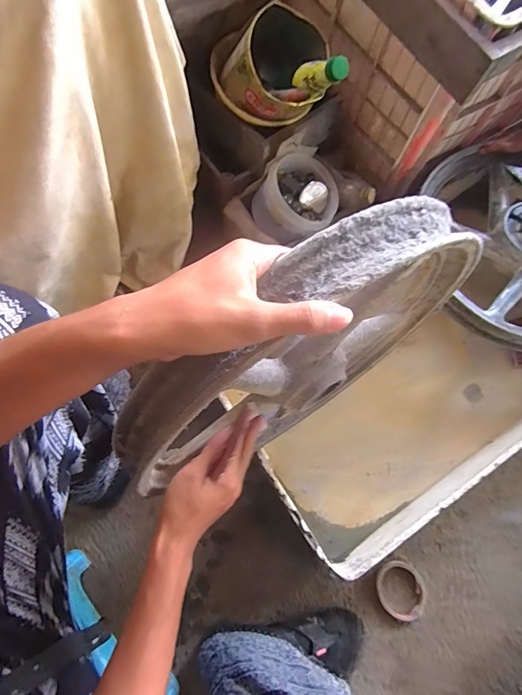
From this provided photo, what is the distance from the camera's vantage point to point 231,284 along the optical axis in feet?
0.833

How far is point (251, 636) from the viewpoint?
61.8 centimetres

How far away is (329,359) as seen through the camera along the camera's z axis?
444 millimetres

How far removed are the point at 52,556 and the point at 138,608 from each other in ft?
0.366

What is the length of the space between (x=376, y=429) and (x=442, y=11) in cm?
66.0

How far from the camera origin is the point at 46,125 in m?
0.435

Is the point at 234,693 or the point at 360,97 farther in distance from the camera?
the point at 360,97

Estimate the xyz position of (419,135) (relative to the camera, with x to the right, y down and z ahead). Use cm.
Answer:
(29.4, -39.4, 74.7)

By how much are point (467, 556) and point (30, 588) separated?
2.323 ft

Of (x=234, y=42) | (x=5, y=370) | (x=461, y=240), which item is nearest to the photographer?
(x=5, y=370)

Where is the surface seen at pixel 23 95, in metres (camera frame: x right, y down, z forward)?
(-0.240, -0.254, 0.405)

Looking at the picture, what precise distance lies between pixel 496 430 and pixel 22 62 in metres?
0.915

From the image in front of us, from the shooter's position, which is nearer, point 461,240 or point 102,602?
point 461,240

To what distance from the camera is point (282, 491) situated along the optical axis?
649mm

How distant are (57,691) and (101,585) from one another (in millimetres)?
303

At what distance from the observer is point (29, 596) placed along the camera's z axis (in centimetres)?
40.5

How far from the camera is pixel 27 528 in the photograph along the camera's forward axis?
380 mm

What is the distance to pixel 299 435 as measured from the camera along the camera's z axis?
0.761 meters

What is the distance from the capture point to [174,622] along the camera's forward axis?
0.376 m

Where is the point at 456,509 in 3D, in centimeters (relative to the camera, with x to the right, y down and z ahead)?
(37.6, 31.2, 77.5)

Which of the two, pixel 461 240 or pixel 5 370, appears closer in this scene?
pixel 5 370

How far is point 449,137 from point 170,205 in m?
0.562

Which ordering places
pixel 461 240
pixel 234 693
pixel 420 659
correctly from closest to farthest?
pixel 461 240, pixel 234 693, pixel 420 659
